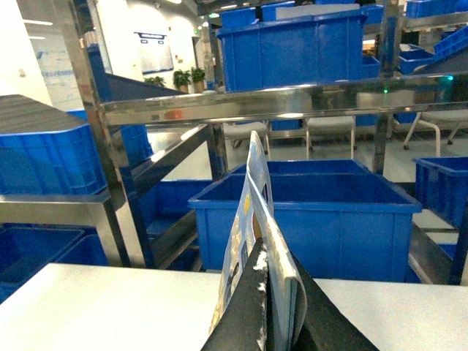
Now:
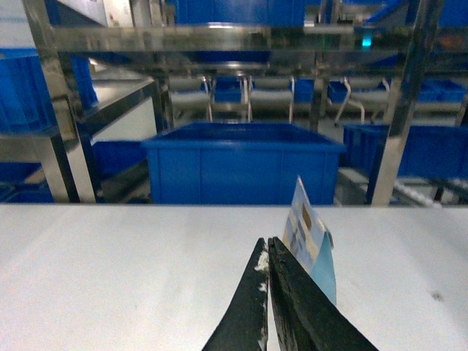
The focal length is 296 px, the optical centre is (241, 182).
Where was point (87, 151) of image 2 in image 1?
[135, 212]
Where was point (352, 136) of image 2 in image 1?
[427, 173]
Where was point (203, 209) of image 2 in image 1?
hidden
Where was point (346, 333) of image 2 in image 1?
on the gripper
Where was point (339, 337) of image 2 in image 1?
on the gripper
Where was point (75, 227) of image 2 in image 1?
[122, 297]
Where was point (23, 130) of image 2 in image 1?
[82, 193]
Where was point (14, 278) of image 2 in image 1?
out of view
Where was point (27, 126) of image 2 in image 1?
[85, 189]
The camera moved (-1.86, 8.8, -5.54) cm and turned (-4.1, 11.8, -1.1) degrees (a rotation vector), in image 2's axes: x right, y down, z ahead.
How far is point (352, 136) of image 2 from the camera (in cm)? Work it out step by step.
Match in image 1: (427, 173)
Lens distortion: small
With the camera's turn undone = (427, 173) rotated by (4.1, -11.8, 1.1) degrees = (352, 156)
Parallax in y = 156 - 136 = 20 px
Pixels from centre = 156 - 182 = -26 px
Depth = (focal length · move down - pixels from centre · move ahead) / parallax = (296 · 8.8 - (-26) · (-5.54)) / 20 = (2604.8 - 144.04) / 20 = 2460.76 / 20 = 123.0 cm
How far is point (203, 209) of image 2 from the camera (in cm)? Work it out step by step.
Match in image 1: hidden, so can't triangulate
Estimated depth ≈ 62.9 cm
